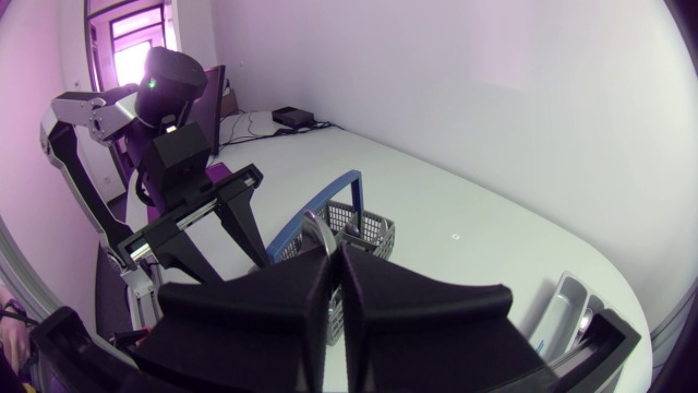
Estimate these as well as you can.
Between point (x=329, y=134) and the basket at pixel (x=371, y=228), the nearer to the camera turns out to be the basket at pixel (x=371, y=228).
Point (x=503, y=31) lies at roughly 46 centimeters from the camera.
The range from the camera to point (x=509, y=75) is 51 centimeters.
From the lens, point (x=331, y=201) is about 49 centimeters away.
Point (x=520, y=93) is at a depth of 50 centimeters.
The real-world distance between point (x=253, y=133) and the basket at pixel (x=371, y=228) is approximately 92 centimeters.
